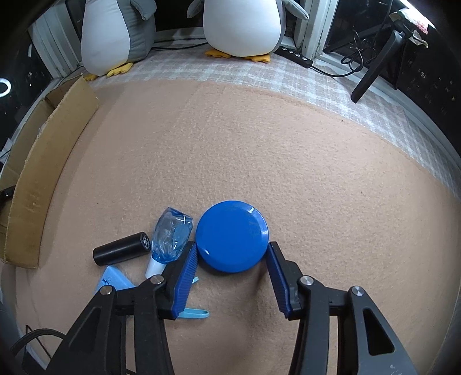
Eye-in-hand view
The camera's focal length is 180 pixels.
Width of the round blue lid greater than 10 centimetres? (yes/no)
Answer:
no
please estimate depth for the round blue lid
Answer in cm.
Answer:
approximately 11.5 centimetres
